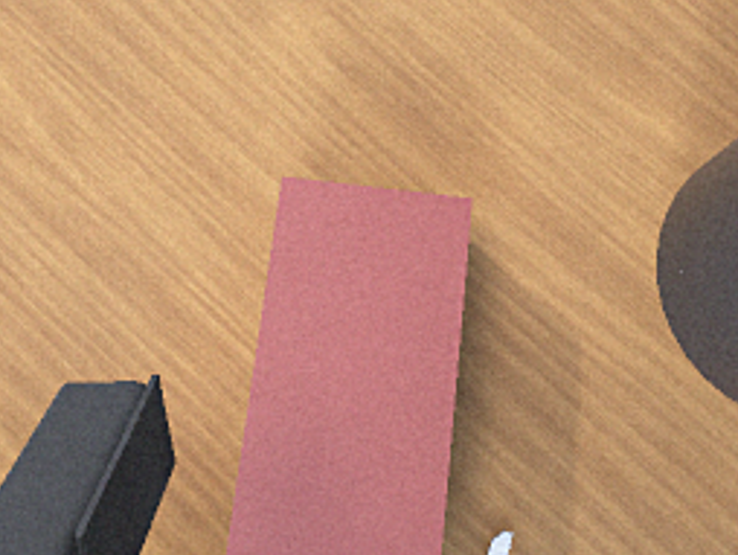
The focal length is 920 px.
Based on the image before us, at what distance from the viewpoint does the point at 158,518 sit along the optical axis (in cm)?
22.6

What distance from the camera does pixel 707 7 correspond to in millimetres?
251

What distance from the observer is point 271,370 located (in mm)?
200

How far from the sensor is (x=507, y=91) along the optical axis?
245 millimetres

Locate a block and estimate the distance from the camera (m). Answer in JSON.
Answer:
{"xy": [347, 428], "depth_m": 0.198}

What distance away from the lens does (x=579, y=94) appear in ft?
0.81

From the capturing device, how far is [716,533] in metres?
0.23

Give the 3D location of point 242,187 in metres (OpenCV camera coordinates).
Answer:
(-0.032, -0.023, 0.240)

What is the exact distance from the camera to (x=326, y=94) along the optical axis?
244mm

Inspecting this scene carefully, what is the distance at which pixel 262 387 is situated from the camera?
19.9 cm
